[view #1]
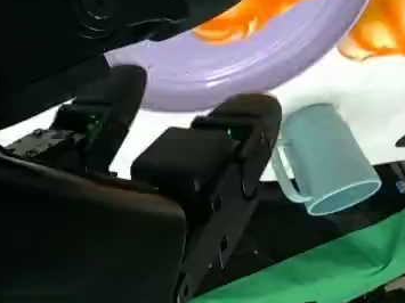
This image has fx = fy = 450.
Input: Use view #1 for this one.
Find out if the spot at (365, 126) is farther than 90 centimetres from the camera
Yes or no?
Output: No
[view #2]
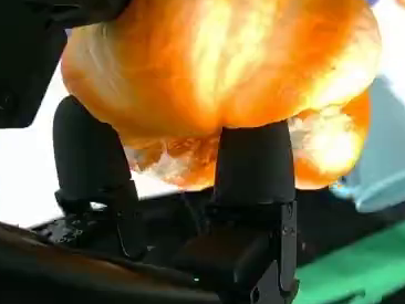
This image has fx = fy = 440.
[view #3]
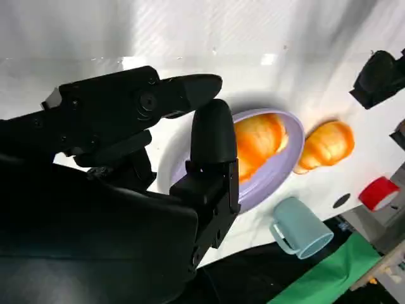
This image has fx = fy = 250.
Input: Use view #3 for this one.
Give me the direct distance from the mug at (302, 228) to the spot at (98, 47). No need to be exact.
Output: It's about 42 centimetres.
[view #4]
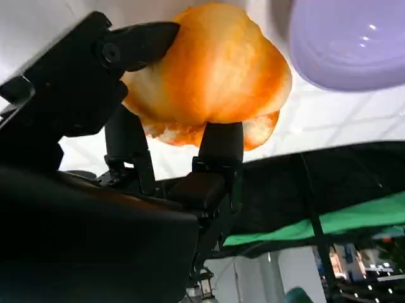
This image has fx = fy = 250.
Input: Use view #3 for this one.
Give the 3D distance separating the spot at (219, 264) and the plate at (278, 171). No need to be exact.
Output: 57 centimetres or so.
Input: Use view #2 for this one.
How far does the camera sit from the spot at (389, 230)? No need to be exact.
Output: Roughly 89 centimetres from the viewpoint.
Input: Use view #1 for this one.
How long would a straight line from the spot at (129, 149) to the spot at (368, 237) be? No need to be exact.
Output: roughly 79 centimetres
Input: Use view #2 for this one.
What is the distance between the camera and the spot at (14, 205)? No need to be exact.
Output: Approximately 38 centimetres.
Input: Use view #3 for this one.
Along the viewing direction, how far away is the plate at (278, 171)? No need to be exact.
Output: About 37 centimetres.
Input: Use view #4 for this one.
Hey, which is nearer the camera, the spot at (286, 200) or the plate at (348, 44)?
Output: The plate at (348, 44) is the nearer one.
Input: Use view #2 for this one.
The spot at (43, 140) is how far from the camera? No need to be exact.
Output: It's roughly 31 centimetres from the lens.
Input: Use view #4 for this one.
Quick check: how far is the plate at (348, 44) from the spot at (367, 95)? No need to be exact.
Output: Looks like 11 centimetres.
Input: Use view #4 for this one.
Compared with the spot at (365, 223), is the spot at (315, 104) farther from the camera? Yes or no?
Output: No
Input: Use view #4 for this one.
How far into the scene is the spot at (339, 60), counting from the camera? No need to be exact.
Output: 20 centimetres, roughly.
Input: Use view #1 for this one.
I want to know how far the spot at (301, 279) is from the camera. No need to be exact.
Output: The spot at (301, 279) sits about 93 centimetres away.
